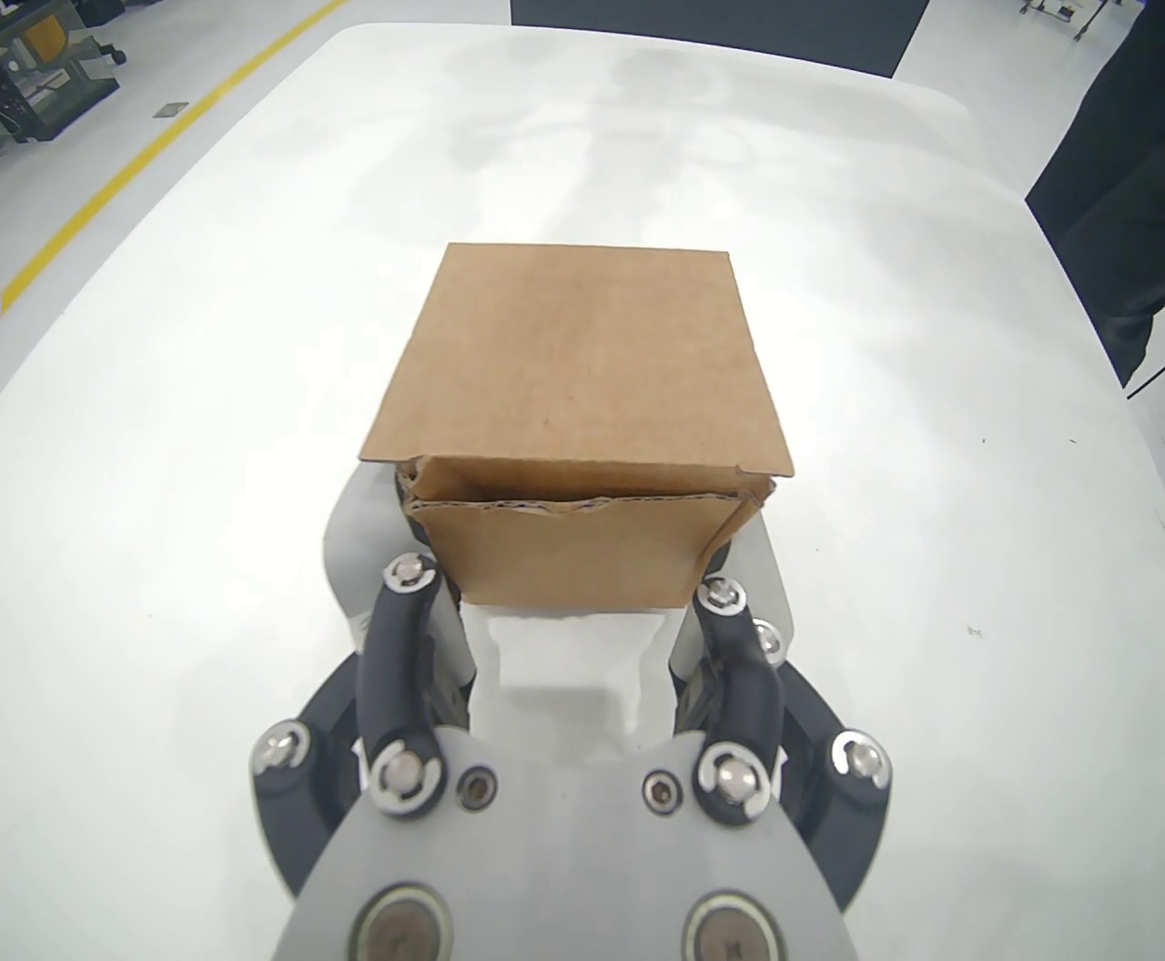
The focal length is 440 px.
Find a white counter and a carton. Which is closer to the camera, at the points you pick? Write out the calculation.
White counter: pixel (184, 456), depth ~ 18.2 cm
Carton: pixel (573, 365), depth ~ 9.5 cm
Compare the depths: 9.5 < 18.2
Answer: carton
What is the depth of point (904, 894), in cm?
12.0
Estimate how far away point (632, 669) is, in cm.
14.9
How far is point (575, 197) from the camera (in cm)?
26.4
